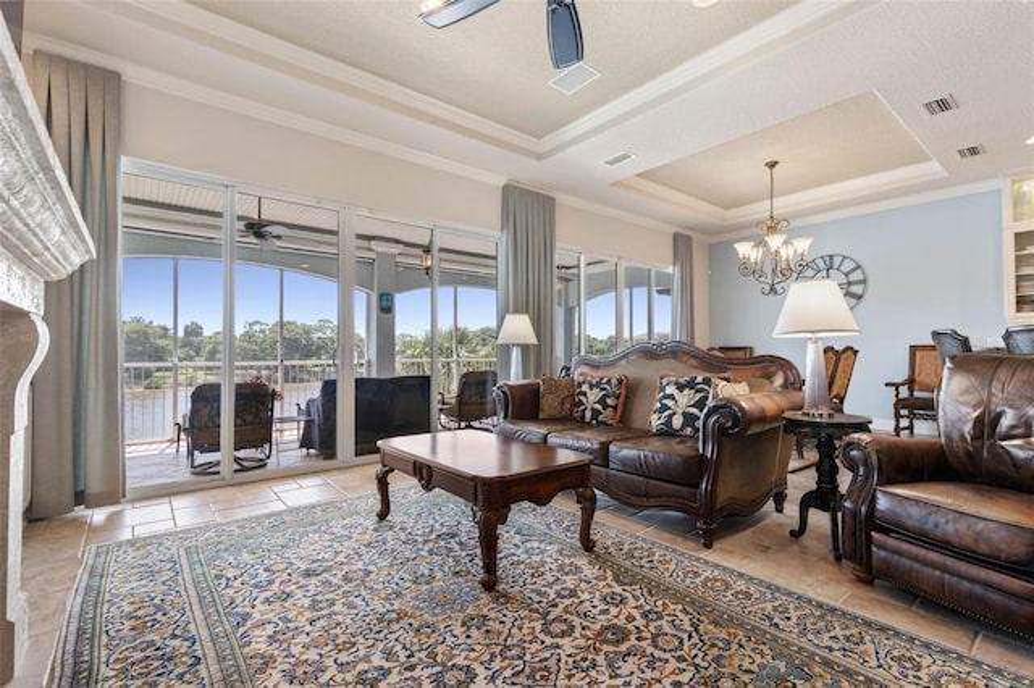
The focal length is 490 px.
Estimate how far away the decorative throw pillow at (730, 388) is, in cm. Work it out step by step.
Edge pixels: (715, 388), (749, 388)
Physical size ≈ 20.5 cm
Size in the image = 749 − 715 = 34 px
Distance from the camera = focal length × physical size ÷ size in the image = 490 × 20.5 ÷ 34 = 295.4 cm
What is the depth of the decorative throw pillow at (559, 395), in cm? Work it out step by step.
Edge pixels: (557, 376), (557, 420)
Physical size ≈ 34.3 cm
Size in the image = 420 − 376 = 44 px
Distance from the camera = focal length × physical size ÷ size in the image = 490 × 34.3 ÷ 44 = 382.0 cm
